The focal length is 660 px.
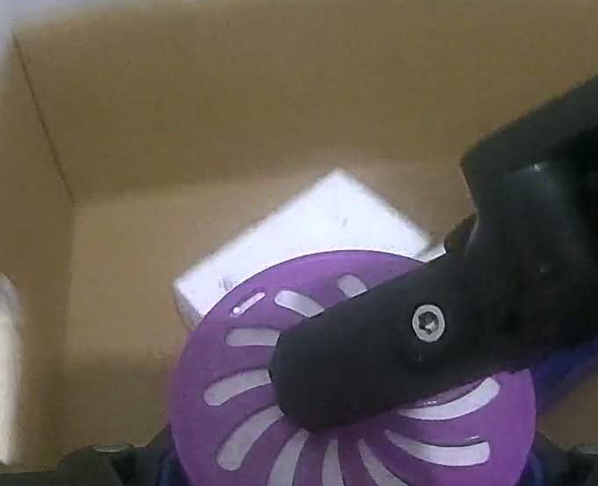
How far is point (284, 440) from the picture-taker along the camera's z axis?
112 millimetres

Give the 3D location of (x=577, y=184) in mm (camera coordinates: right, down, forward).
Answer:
(26, -6, 58)

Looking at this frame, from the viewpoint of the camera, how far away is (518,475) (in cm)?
10.4

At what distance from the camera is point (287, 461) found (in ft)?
0.36

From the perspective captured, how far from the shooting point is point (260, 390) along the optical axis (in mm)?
118

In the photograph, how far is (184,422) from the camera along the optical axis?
0.379 ft

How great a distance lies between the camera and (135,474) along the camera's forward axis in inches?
4.39

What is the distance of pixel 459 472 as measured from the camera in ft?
0.35

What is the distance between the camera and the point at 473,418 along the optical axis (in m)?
0.11

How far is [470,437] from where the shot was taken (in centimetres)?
10.9
